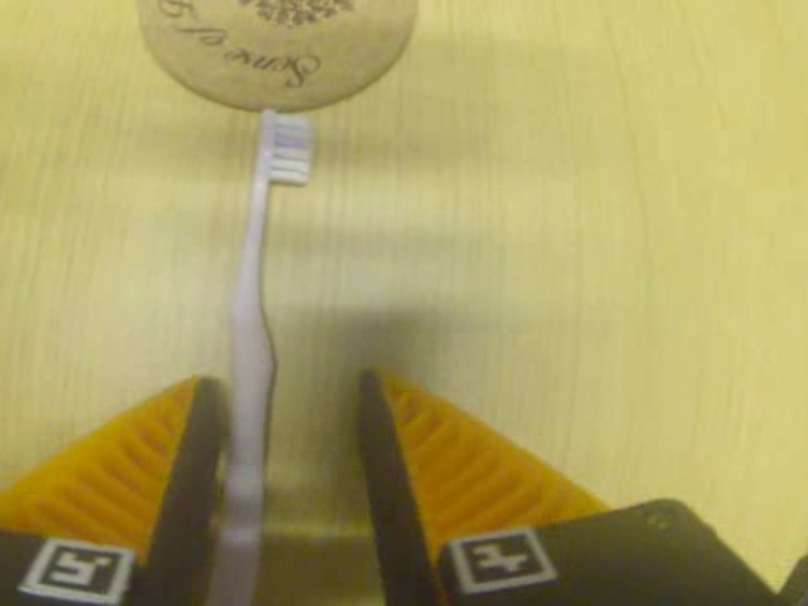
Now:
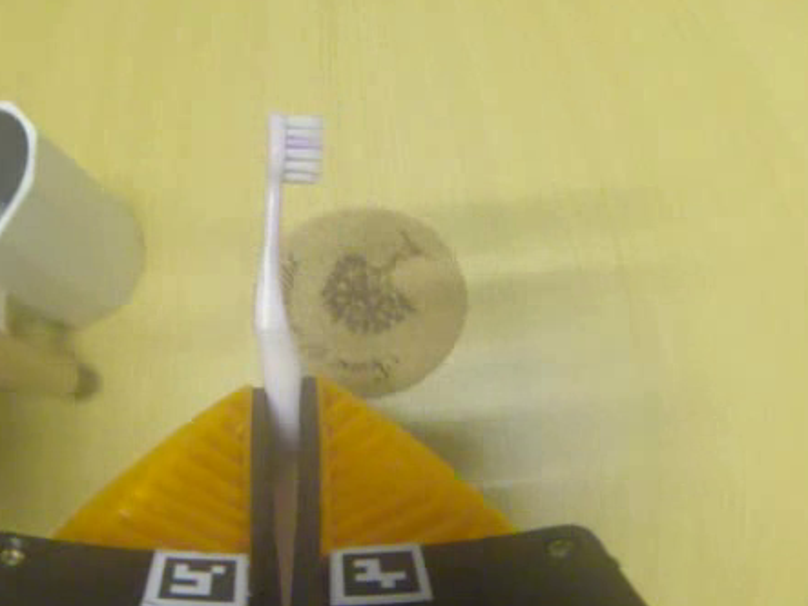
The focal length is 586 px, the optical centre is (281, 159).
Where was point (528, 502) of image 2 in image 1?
[479, 299]
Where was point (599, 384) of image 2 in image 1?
[578, 151]
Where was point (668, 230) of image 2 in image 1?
[657, 10]
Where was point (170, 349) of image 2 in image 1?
[25, 41]
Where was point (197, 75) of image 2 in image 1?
out of view
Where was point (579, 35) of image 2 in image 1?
out of view
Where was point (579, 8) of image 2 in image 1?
out of view
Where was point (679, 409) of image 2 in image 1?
[675, 211]
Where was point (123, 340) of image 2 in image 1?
out of view
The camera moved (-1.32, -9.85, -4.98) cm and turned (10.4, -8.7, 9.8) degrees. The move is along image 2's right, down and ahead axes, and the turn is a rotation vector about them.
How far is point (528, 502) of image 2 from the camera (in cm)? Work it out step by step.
In image 1: (479, 299)
Lens distortion: too large to triangulate
Depth ~ 18.3 cm
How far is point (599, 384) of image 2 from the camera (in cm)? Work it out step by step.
In image 1: (578, 151)
Lens distortion: too large to triangulate
Depth ~ 20.4 cm
